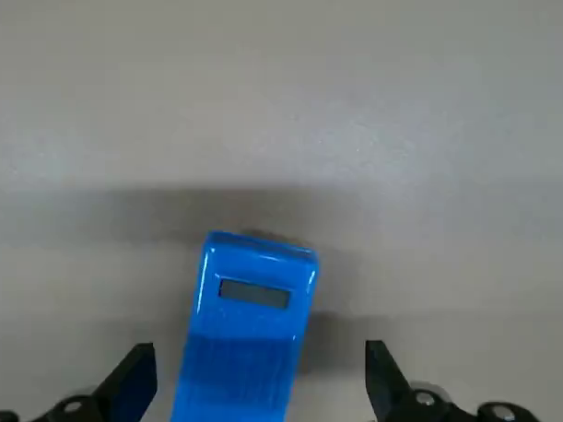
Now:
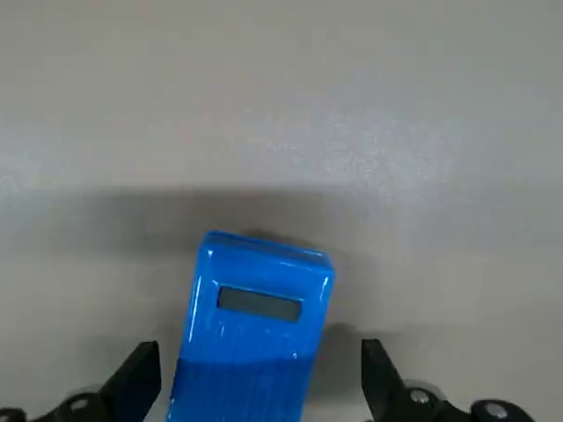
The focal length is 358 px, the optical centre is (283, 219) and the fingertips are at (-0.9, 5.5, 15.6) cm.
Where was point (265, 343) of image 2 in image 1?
[259, 326]
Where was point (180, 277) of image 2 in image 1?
[184, 270]
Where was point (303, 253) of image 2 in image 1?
[293, 250]
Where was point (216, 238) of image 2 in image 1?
[217, 237]
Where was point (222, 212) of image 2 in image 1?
[222, 213]
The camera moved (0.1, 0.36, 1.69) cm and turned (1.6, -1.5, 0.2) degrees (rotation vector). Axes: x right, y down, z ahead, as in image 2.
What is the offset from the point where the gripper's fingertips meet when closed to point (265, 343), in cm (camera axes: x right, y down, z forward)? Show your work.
Same point in image 1: (259, 326)
Lens distortion: small
Without the rotation = (259, 326) rotated by (-1.6, 1.5, -0.2) degrees = (269, 337)
Disparity in y = 337 - 343 = -6 px, too small to triangulate
Depth by eye ≈ 13.1 cm
Right of the camera = (x - centre x) × depth / focal length = (265 - 283) × 13.1 / 358 = -0.7 cm
Down from the camera = (y - centre y) × depth / focal length = (343 - 219) × 13.1 / 358 = 4.5 cm
From the fingertips = (right, down, depth) - fingertips = (-0.7, 4.5, 13.1) - (-0.9, 5.5, 15.6) = (0.2, -1.0, -2.5) cm
Between the fingers? maybe
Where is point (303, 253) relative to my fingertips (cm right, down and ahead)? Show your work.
Same point in image 1: (293, 250)
Lens distortion: small
Without the rotation = (293, 250) rotated by (-1.6, 1.5, -0.2) degrees = (303, 260)
Disparity in y = 260 - 253 = 7 px, too small to triangulate
Depth by eye ≈ 14.2 cm
Right of the camera = (x - centre x) × depth / focal length = (303 - 283) × 14.2 / 358 = 0.8 cm
Down from the camera = (y - centre y) × depth / focal length = (253 - 219) × 14.2 / 358 = 1.3 cm
From the fingertips = (right, down, depth) - fingertips = (0.8, 1.3, 14.2) - (-0.9, 5.5, 15.6) = (1.7, -4.2, -1.4) cm
Between the fingers? no
